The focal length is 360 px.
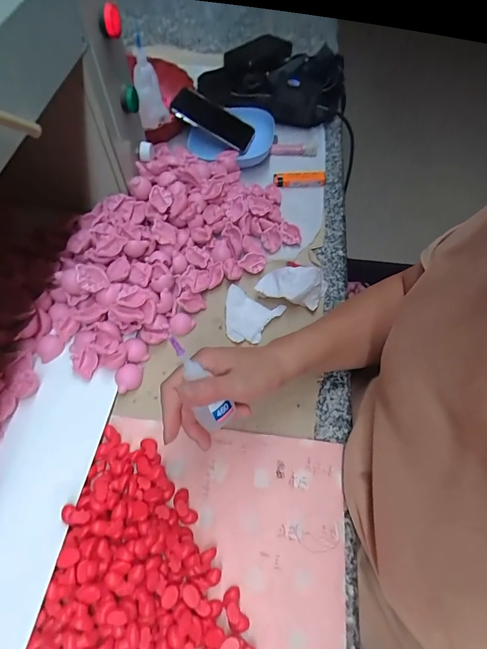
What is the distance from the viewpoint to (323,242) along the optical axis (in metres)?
0.508

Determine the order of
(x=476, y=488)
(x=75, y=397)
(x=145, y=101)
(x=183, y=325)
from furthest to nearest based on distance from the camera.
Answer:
(x=145, y=101) > (x=183, y=325) > (x=75, y=397) > (x=476, y=488)

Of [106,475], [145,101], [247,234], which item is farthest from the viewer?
[145,101]

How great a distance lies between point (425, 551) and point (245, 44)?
870 mm

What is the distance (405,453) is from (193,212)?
37.4 centimetres

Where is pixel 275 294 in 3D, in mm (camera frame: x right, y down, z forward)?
(39, -37, 441)

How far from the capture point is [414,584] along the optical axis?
9.01 inches

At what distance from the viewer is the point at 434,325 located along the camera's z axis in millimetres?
280

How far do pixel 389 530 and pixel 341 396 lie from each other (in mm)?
149

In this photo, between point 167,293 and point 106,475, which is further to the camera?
point 167,293

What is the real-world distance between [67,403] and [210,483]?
17.6cm

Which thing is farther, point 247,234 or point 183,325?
point 247,234

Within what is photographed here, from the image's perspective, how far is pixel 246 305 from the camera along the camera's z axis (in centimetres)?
44.8

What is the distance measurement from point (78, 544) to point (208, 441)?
14.3cm

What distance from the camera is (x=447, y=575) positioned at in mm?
208

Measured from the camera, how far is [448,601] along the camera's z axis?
0.658ft

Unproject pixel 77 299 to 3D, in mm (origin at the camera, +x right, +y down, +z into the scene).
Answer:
(-191, -29, 410)

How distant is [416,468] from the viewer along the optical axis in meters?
0.258

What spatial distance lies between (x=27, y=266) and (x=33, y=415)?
191mm

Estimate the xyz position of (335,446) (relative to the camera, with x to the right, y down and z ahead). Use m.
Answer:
(0.095, 0.126, 0.371)

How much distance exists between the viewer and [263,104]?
0.611 meters

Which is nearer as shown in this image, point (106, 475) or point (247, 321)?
point (106, 475)

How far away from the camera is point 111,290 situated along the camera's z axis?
0.402m
